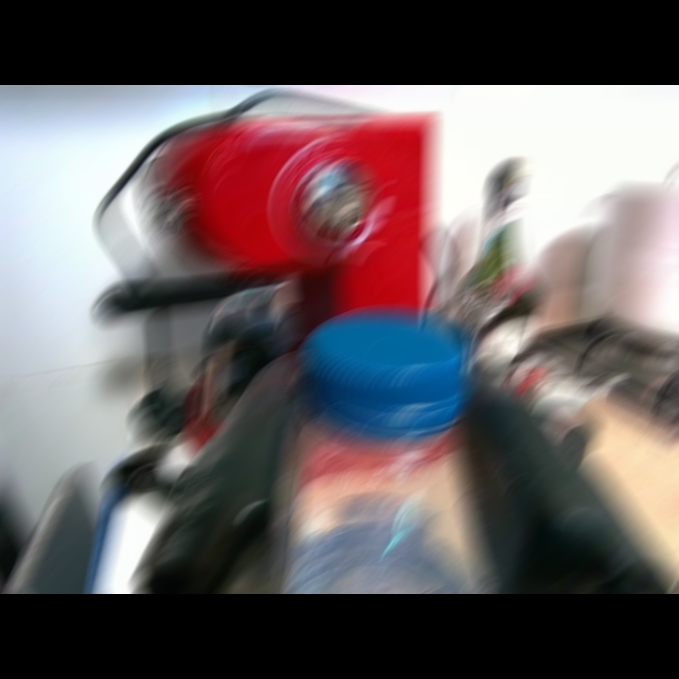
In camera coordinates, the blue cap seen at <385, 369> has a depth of 7.0 centimeters.
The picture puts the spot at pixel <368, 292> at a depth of 34.5 centimeters.
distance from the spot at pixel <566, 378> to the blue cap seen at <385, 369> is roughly 49.9 centimeters
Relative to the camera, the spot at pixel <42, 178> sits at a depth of 42.3 centimeters.
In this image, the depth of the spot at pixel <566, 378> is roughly 49.9 centimeters.
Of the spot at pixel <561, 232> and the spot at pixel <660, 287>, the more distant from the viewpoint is the spot at pixel <561, 232>.
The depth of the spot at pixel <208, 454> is 6.3 centimeters.
